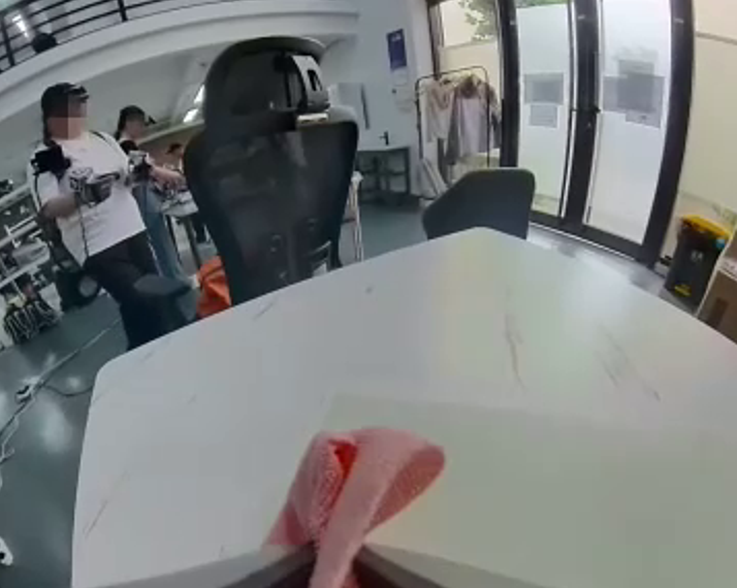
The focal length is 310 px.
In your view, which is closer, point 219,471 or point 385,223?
point 219,471

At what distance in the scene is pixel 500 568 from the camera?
12.3cm

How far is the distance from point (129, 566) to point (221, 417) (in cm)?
14.2

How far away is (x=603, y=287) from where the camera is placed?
40.4 cm

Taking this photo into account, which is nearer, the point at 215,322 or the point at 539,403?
the point at 539,403

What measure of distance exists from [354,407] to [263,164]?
0.566 m

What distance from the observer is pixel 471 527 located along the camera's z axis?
5.80 inches

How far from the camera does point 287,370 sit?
0.291 metres

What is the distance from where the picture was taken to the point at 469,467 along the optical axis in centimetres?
18.5

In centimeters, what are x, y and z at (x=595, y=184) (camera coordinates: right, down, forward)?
(207.4, -111.6, 268.5)

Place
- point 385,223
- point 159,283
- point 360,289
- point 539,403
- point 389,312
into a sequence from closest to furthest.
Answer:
point 539,403, point 389,312, point 360,289, point 159,283, point 385,223

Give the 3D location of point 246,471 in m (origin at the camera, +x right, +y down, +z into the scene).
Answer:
(-0.089, 0.126, 0.190)

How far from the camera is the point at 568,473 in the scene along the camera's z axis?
0.173m

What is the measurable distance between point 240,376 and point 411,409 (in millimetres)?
173

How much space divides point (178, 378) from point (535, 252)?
0.556m

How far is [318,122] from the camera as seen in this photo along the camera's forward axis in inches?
25.62

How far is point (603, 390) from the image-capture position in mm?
237

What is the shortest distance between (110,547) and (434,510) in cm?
23.4

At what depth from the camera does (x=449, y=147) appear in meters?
3.195

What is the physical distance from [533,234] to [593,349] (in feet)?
10.707

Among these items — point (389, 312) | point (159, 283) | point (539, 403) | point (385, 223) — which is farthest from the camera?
point (385, 223)

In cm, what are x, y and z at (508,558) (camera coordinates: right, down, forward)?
(8.6, 14.1, 12.8)

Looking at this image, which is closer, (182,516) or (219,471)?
(182,516)
